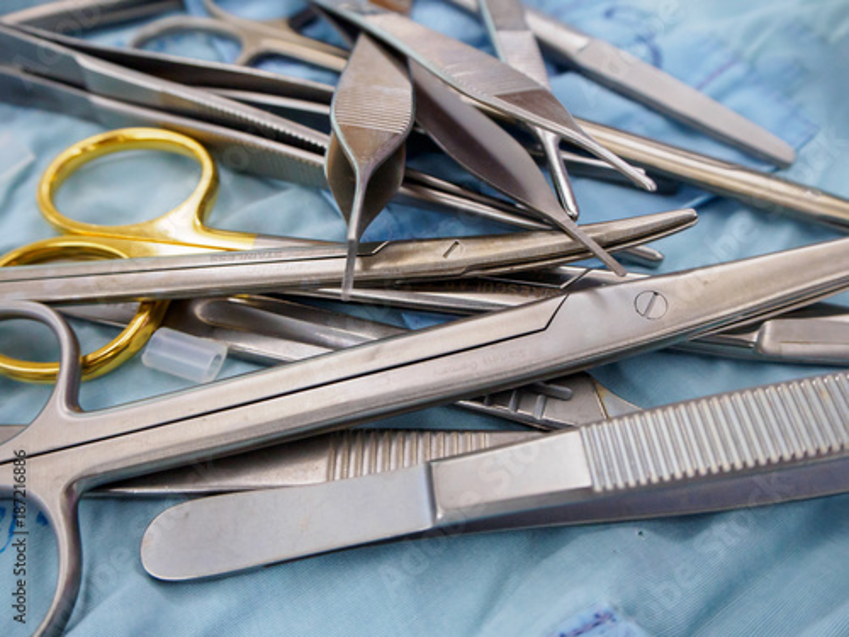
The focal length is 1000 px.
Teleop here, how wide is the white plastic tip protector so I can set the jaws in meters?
I'd say 0.007 m.
